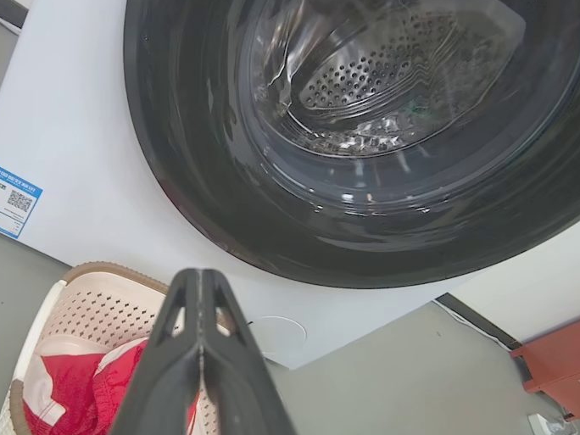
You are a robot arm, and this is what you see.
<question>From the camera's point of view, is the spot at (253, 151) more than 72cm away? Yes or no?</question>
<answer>No</answer>
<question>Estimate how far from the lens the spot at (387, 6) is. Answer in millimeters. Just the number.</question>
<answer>407</answer>
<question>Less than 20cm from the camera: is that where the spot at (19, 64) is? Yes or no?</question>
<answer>No</answer>
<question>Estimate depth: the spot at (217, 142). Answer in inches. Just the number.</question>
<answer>16.9</answer>
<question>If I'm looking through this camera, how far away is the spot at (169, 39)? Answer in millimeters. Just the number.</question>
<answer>348</answer>
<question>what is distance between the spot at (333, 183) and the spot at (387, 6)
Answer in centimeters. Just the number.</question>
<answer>18.1</answer>
